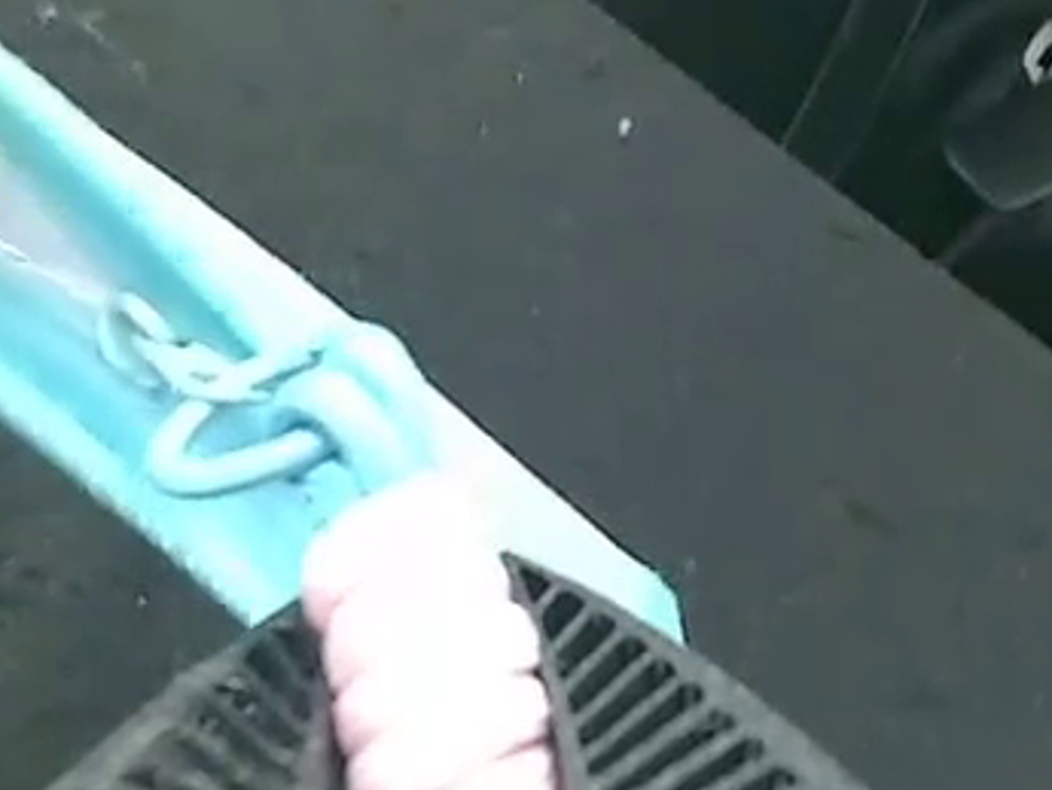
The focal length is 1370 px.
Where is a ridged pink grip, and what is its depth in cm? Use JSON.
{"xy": [422, 773], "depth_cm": 10.9}
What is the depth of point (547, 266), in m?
0.399
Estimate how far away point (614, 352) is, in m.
0.385
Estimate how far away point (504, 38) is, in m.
0.468
